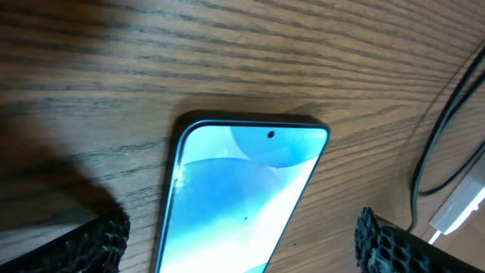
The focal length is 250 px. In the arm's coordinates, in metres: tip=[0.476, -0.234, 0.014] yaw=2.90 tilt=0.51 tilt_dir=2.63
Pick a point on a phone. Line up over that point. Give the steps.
Phone: at (245, 155)
Going straight down, the gripper lands at: (223, 196)
Gap right in the picture ≈ 0.010 m
Gap up in the picture ≈ 0.019 m
Picture right, in the arm's axes = (cos(yaw), sin(yaw)) = (cos(2.90), sin(2.90)) = (-0.971, 0.239)
Picture up, in the arm's axes = (-sin(yaw), cos(yaw)) = (-0.239, -0.971)
Move = gap right × picture right + gap up × picture up = 0.010 × (-0.971, 0.239) + 0.019 × (-0.239, -0.971) = (-0.014, -0.016) m
Goal = tip + move = (0.476, -0.234) + (-0.014, -0.016) = (0.462, -0.250) m
Distance to move = √((-0.014)² + (-0.016)²) = 0.021 m
Lined up before moving (within 0.02 m)? 0.021 ≥ 0.02, so no
